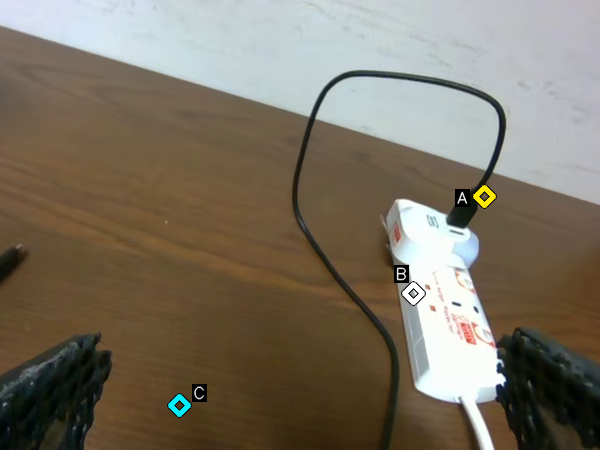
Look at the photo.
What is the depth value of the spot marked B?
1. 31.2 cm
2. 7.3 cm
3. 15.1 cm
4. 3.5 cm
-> 1.
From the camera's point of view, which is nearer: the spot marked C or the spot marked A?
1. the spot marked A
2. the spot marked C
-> 2.
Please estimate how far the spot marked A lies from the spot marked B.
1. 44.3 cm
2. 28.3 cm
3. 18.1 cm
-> 2.
